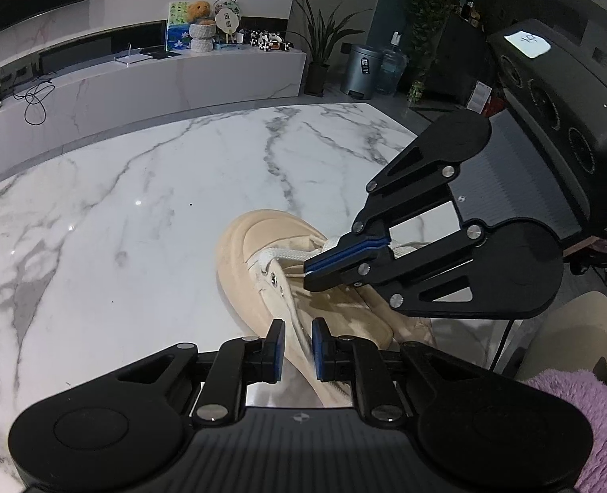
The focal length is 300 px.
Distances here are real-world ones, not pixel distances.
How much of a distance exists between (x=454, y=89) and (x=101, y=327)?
354.4 cm

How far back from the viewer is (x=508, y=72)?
0.092 m

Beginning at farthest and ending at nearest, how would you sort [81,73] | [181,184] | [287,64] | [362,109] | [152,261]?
[287,64] > [81,73] > [362,109] > [181,184] > [152,261]

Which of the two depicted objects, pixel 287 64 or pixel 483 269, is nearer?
pixel 483 269

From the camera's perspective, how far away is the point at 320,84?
5.950ft

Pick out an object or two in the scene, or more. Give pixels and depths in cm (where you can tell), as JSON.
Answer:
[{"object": "purple fleece sleeve", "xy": [580, 404]}, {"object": "long TV console", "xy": [139, 80], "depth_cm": 110.3}, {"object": "cream canvas shoe", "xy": [255, 244], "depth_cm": 23.2}, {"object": "white marble table", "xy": [139, 228], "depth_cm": 29.8}, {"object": "white lace", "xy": [295, 254]}]

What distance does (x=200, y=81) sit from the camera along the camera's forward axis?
4.310ft

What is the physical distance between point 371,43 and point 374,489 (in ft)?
8.751

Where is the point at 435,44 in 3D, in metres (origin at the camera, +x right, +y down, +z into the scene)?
(1.150, -1.760, 1.958)

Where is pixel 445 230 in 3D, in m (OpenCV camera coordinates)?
(0.210, -0.024, 0.404)

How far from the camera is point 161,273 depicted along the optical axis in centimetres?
26.6

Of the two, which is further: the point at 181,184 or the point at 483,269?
the point at 181,184

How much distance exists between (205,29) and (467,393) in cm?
170.6

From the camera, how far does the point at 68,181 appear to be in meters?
0.324

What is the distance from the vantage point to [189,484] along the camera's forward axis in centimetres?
3.4

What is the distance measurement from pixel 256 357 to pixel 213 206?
26.8cm

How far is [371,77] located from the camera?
192.0cm

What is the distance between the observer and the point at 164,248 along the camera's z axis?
0.286 metres
